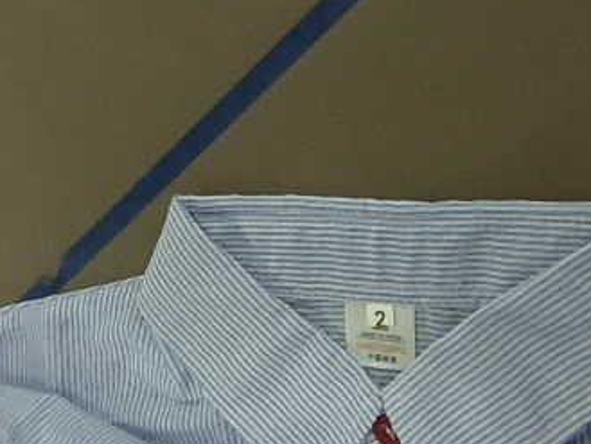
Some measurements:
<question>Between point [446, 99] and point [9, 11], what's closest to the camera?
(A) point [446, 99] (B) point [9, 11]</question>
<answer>(A) point [446, 99]</answer>
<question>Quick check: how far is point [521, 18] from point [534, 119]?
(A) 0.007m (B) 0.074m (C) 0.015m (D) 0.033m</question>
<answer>(D) 0.033m</answer>
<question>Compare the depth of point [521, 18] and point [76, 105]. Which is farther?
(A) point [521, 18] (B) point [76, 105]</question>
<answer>(B) point [76, 105]</answer>
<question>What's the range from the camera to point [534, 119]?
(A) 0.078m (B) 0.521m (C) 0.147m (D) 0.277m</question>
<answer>(D) 0.277m</answer>
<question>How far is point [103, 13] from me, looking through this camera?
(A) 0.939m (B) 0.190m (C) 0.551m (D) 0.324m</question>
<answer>(D) 0.324m</answer>
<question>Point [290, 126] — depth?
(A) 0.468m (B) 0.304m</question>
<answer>(B) 0.304m</answer>
